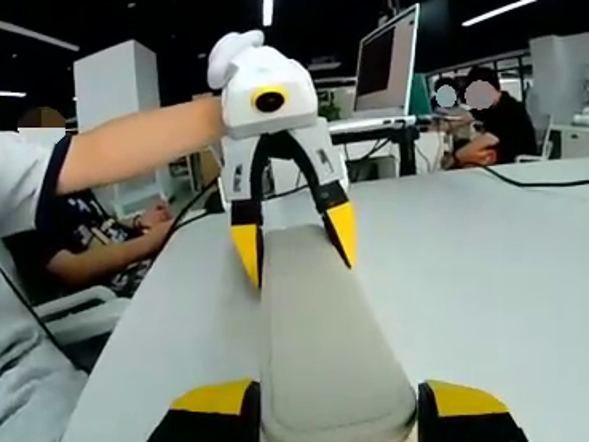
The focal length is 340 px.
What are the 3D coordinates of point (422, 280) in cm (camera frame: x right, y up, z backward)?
(9.8, -4.6, -24.5)

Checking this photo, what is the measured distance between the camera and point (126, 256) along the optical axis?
80.8 cm

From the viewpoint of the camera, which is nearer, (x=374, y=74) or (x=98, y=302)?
(x=98, y=302)

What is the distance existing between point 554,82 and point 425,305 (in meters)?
6.063

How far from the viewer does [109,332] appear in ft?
1.407

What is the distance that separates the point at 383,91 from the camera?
2.296 feet

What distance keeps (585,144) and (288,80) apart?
3472mm

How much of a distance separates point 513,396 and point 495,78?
258.0 cm

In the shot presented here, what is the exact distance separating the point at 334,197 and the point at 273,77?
0.107 meters

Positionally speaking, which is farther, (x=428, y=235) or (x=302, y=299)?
(x=428, y=235)

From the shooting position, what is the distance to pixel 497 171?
0.630 metres

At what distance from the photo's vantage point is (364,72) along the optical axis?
83.8 cm

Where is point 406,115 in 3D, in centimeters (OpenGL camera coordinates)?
(21.0, 20.5, -59.8)

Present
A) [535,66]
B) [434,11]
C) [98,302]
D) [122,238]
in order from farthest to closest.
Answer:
[535,66] > [434,11] > [122,238] > [98,302]

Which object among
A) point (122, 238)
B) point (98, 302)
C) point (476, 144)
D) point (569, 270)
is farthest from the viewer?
point (476, 144)

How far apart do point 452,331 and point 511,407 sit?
0.227ft

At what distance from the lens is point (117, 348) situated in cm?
20.7

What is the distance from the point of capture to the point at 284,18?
447.1cm

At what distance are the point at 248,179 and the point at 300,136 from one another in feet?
0.190

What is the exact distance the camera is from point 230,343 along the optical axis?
20.3 cm

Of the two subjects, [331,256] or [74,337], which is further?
[74,337]

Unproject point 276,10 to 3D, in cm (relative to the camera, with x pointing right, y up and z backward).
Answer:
(-34.9, 303.1, -417.4)

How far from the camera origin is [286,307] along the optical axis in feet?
0.554
